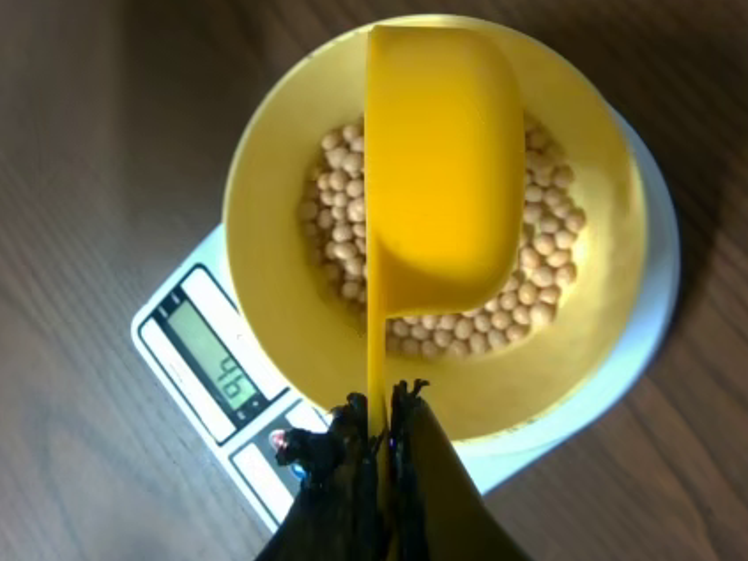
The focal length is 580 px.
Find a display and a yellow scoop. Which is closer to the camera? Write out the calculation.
Display: at (220, 367), depth ≈ 25.5 cm
Yellow scoop: at (444, 117), depth ≈ 10.8 cm
Compare the depths: 10.8 < 25.5
Closer: yellow scoop
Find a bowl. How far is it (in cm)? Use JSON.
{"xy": [496, 388], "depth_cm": 17.5}
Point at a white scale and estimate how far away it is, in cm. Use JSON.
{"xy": [239, 402], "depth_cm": 25.4}
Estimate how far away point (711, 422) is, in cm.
21.6
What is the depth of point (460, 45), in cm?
11.5
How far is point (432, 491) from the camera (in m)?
0.066
